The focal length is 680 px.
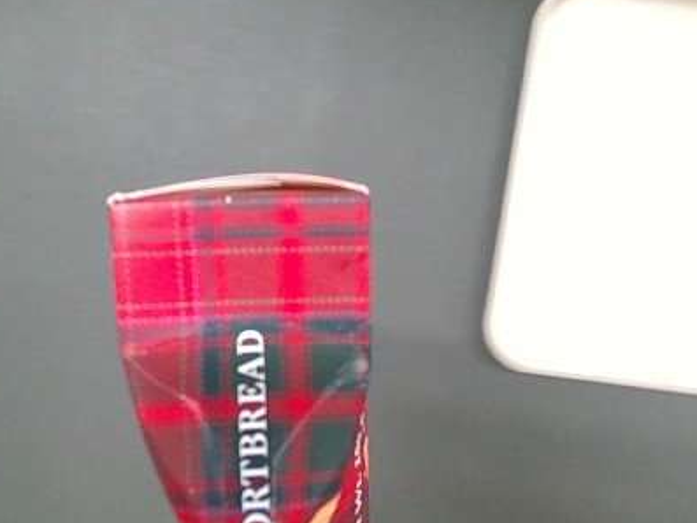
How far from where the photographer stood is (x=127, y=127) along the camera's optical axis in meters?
0.469

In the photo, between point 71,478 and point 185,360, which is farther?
point 71,478

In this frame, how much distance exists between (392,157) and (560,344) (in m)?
0.178

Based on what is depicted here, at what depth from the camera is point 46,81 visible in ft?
1.527

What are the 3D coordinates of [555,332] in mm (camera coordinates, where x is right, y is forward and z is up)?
(146, 485, -51)

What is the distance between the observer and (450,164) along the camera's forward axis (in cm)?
48.0

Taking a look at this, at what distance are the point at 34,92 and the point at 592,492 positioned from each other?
1.602 feet

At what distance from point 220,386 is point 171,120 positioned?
400 millimetres

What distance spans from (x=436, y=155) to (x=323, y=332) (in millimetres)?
387

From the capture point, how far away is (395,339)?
0.484 meters

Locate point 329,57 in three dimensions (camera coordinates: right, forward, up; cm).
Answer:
(-1.3, 47.3, 13.7)

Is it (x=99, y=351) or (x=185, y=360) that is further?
(x=99, y=351)

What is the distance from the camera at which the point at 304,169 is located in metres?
0.476

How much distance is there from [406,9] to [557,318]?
23.5 cm

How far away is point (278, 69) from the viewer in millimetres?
472

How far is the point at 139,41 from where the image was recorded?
18.39 inches

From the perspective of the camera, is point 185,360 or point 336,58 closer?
point 185,360

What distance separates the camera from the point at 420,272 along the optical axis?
48.3 cm

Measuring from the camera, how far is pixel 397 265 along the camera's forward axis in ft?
1.580

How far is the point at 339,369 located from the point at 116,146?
1.335 feet

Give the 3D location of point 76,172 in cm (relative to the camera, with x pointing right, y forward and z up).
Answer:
(-18.8, 46.9, 6.1)
